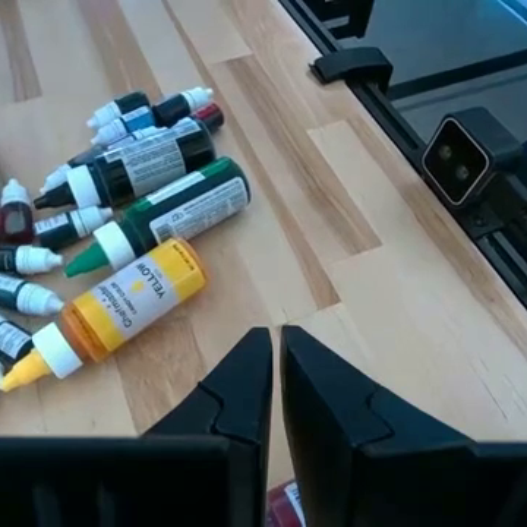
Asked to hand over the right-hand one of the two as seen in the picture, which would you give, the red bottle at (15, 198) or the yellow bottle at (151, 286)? the yellow bottle
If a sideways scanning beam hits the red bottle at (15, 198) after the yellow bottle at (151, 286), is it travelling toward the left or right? left
